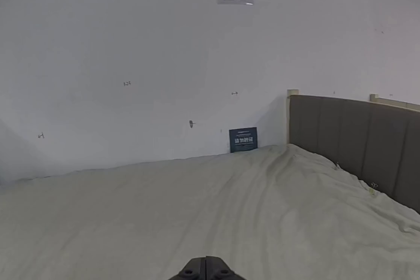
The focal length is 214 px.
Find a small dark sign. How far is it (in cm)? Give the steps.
Location: (243, 139)
Edge pixels: (228, 141), (257, 138)
Size in pixels = √((257 - 228)² + (141 - 138)²) = 29 px
Real size ≈ 18.4 cm
Depth = focal length × real size / size in pixels = 214 × 18.4 / 29 = 135.8 cm
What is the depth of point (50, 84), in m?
1.024
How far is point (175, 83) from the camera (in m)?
1.140
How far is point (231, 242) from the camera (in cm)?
48.9
